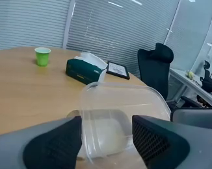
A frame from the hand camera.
Given 200 centimetres, is point (x=127, y=53) nearer the camera than that? Return a boolean.

True

Answer this for the image: point (x=136, y=40) closer to the camera than point (x=77, y=44)? Return a boolean.

False

What's the distance to point (x=102, y=49) from the camera position, in centimeters?

89.0 centimetres

How far from the camera would you say point (x=60, y=57) is, in centimeters?

54.3 centimetres

